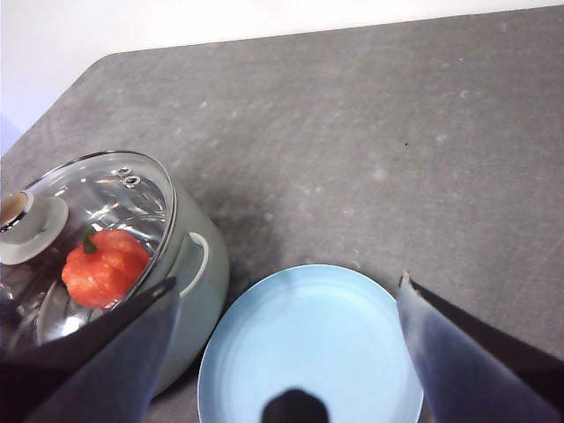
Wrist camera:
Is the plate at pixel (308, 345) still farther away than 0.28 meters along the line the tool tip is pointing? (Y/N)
N.

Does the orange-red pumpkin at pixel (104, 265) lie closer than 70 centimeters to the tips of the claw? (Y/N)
Y.

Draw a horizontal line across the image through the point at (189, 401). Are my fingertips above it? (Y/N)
Y.

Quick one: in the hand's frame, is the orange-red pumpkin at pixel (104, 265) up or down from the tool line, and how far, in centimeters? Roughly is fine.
Down 12 centimeters.

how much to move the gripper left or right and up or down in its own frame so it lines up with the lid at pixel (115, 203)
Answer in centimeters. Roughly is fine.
Left 20 centimeters / down 8 centimeters.

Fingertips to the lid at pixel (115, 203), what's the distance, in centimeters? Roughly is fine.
38 centimeters.

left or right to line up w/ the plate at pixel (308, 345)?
Right.

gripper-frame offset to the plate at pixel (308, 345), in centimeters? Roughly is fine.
Right 2 centimeters / down 18 centimeters / forward 19 centimeters.

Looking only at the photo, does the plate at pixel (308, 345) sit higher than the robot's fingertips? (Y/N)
N.

